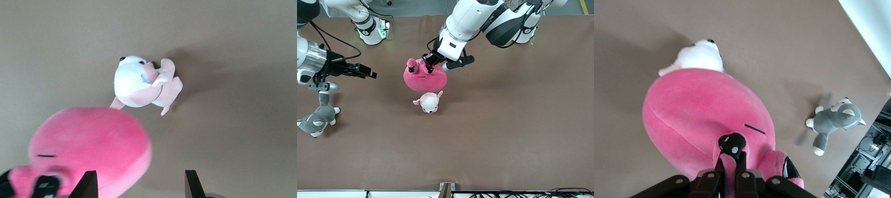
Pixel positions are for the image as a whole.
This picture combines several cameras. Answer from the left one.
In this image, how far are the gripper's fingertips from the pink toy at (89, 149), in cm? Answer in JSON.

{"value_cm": 8.2}

